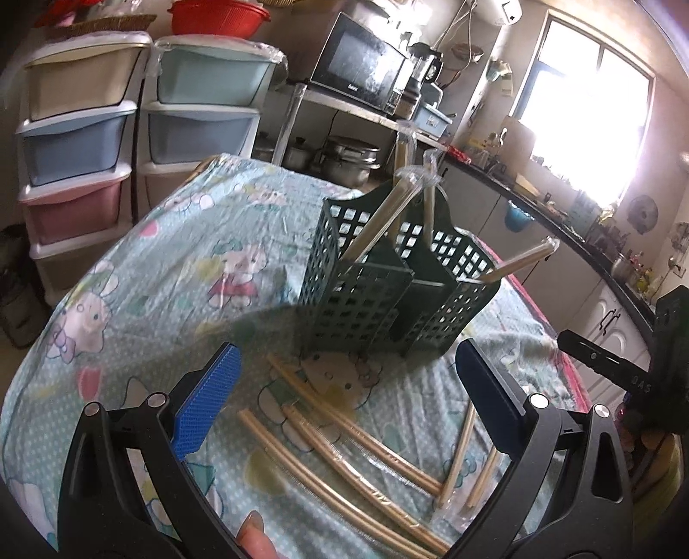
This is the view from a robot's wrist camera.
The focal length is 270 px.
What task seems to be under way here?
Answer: Sorting chopsticks into a holder
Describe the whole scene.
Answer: A table covered with a cartoon-print cloth stands in a kitchen, with a dark green perforated holder and several wrapped chopsticks on it. Black gripper jaws reach in from the bottom of the view, and another gripper is visible at the right. Behind the table are stacked plastic drawers, a microwave, pots and a counter beneath a bright window.
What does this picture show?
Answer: It shows a hand-held gripper's view of a kitchen table with chopsticks lying on a patterned cloth and standing in a dark green holder.
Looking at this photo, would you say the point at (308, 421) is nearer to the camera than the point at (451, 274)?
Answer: yes
